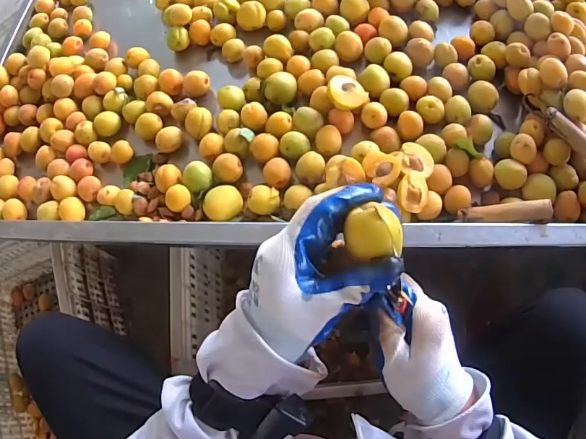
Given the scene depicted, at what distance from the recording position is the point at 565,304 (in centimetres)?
39.6

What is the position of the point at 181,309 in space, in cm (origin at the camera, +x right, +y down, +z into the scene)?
(-17.2, 14.1, 66.4)

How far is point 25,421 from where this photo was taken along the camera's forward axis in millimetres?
808

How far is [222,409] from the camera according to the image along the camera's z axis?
0.324 metres

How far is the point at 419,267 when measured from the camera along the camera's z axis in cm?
92.1

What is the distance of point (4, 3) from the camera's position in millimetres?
1352

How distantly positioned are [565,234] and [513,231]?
0.222ft

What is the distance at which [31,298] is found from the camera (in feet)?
3.141

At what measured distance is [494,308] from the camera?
795 mm

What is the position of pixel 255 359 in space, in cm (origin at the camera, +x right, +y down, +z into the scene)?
(-2.5, 10.1, 30.6)

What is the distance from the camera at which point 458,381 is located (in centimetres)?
33.4

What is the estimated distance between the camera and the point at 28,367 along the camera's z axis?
1.419ft

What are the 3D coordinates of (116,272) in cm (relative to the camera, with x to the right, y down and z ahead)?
(-40.6, 12.4, 96.2)
